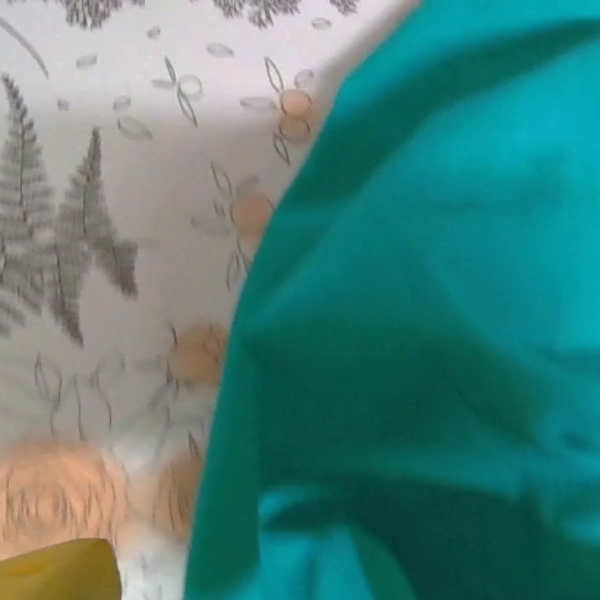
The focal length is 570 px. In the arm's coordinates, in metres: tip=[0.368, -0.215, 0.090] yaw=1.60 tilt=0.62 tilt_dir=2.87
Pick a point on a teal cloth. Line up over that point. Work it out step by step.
Teal cloth: at (451, 410)
Where the gripper would land: (321, 521)
Error right in the picture ≈ 0.031 m
Error up in the picture ≈ 0.026 m
Picture right, in the arm's axes = (cos(yaw), sin(yaw)) = (cos(1.60), sin(1.60)) = (-0.029, 1.000)
Picture up, in the arm's axes = (-sin(yaw), cos(yaw)) = (-1.000, -0.029)
Move = error right * picture right + error up * picture up = 0.031 * (-0.029, 1.000) + 0.026 * (-1.000, -0.029) = (-0.027, 0.030) m
Goal = tip + move = (0.368, -0.215) + (-0.027, 0.030) = (0.341, -0.185) m
Distance to move = sqrt((-0.027)^2 + 0.030^2) = 0.040 m
Lined up already (within 0.02 m)? 0.040 >= 0.02, so no
